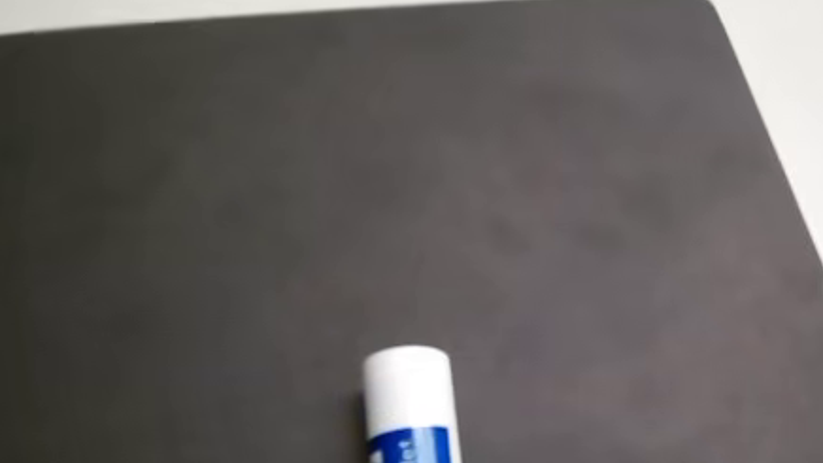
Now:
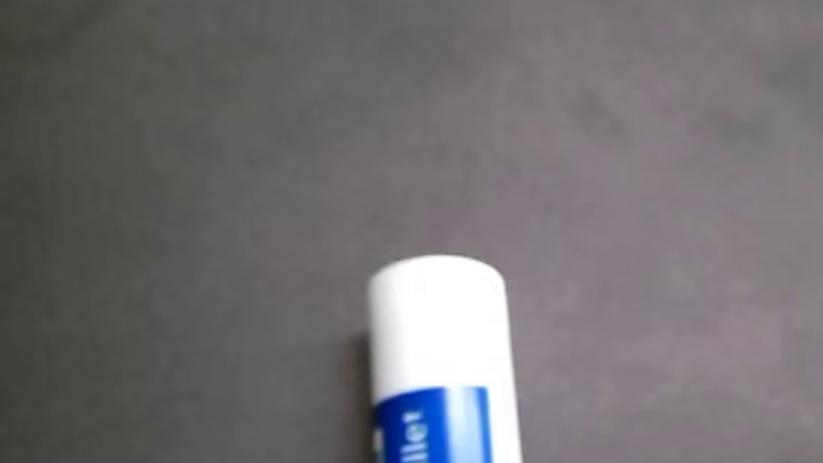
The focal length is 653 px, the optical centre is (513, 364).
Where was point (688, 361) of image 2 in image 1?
[569, 400]
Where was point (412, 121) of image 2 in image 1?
[385, 243]
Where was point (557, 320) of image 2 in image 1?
[483, 374]
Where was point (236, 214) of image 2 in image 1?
[270, 310]
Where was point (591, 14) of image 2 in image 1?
[506, 163]
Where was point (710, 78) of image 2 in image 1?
[588, 205]
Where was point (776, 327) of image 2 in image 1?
[629, 375]
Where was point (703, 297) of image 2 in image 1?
[580, 356]
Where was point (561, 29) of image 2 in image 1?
[486, 174]
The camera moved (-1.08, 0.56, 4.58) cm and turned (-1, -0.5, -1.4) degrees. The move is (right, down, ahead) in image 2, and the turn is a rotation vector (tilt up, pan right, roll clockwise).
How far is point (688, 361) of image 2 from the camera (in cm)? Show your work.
In image 1: (569, 400)
Lens distortion: small
Corrected for the turn = (569, 400) rotated by (1, 0.5, 1.4) degrees = (574, 390)
Shift in x = 574 - 688 = -114 px
Pixels from centre = 574 - 513 = 61 px
Depth = (focal length * move right - pixels from centre * move ahead) / shift = (653 * (-1.08) - 61 * 4.58) / (-114) = (-705.24 - 279.38) / (-114) = -984.62 / (-114) = 8.6 cm
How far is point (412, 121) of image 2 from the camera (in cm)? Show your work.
In image 1: (385, 243)
Lens distortion: small
Corrected for the turn = (385, 243) rotated by (1, 0.5, 1.4) degrees = (394, 228)
Shift in y = 228 - 121 = 107 px
Pixels from centre = 228 - 364 = -136 px
Depth = (focal length * move down - pixels from centre * move ahead) / shift = (653 * 0.56 - (-136) * 4.58) / 107 = (365.68 - (-622.88)) / 107 = 988.56 / 107 = 9.2 cm
